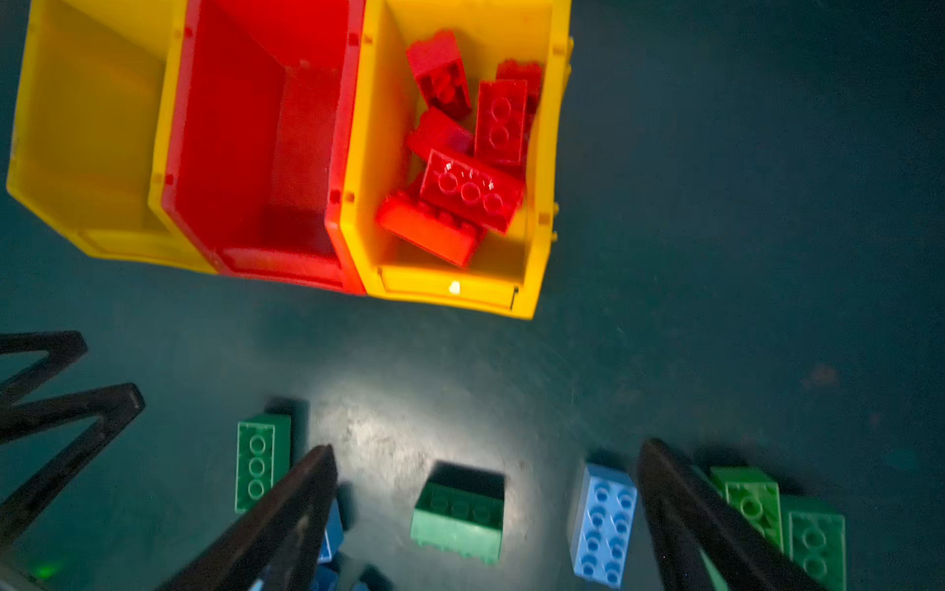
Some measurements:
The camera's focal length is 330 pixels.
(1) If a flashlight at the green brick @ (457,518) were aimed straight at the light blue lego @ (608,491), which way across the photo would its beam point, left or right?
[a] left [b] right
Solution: b
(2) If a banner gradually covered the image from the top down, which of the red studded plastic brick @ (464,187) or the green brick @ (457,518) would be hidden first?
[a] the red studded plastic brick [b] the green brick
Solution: a
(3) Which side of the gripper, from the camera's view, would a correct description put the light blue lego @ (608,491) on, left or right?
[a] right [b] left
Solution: a
